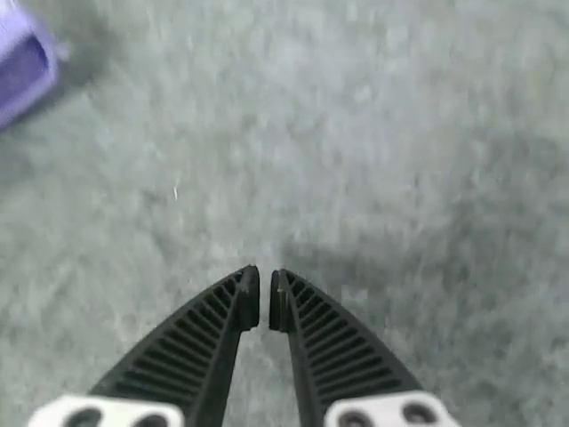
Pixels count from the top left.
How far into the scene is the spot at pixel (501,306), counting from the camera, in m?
Around 0.145m.
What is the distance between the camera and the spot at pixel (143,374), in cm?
Maybe 8.4cm.
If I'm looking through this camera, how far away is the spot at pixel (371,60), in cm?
Somewhere near 17.1cm.
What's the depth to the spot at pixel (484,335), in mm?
142mm or so.
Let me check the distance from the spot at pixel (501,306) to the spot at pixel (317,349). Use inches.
Estimated: 3.3in.
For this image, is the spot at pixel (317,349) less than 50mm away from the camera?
Nope.
